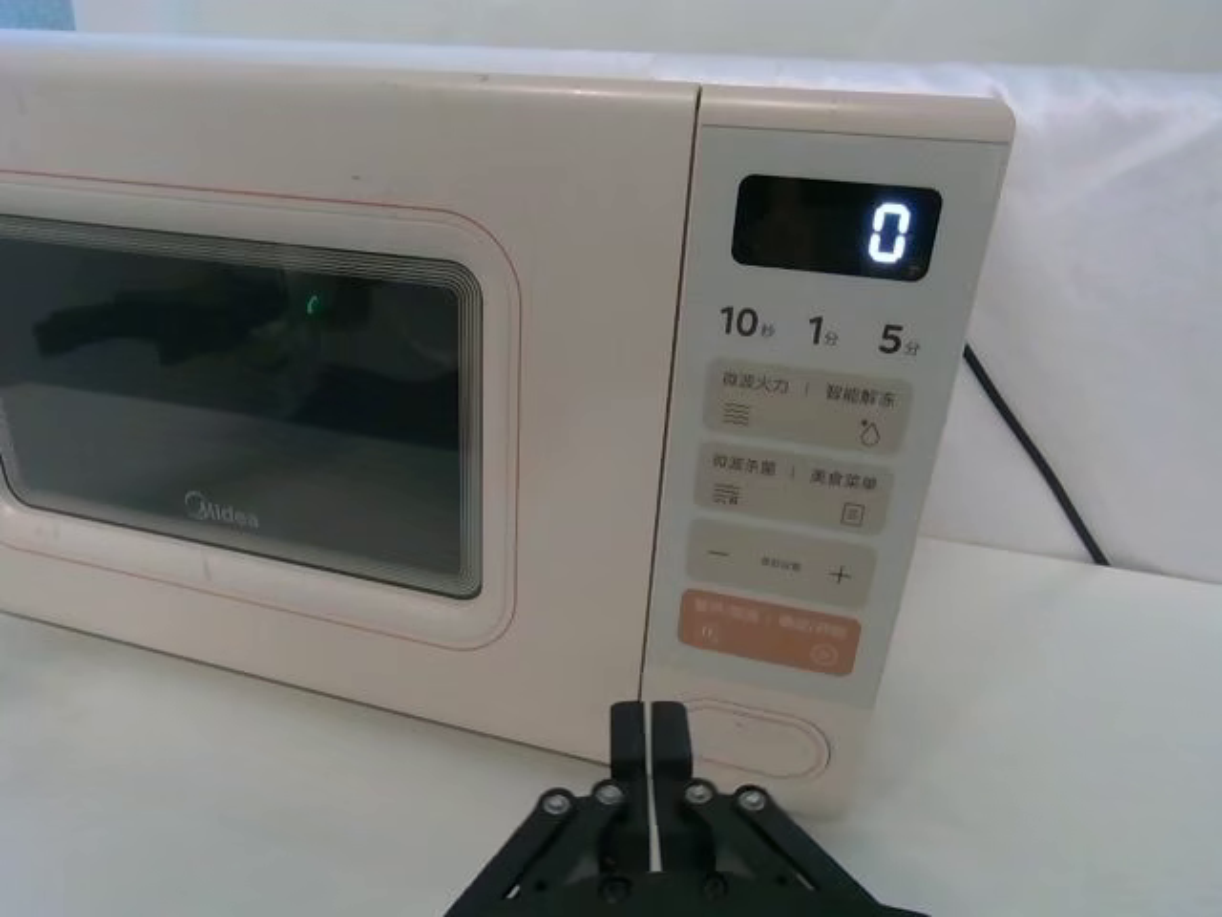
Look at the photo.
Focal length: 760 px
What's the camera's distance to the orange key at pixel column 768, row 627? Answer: 248 millimetres
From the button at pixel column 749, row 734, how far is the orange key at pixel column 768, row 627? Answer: 46 millimetres
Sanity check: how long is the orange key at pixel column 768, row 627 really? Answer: 58 millimetres
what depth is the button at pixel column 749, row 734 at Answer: 265 millimetres
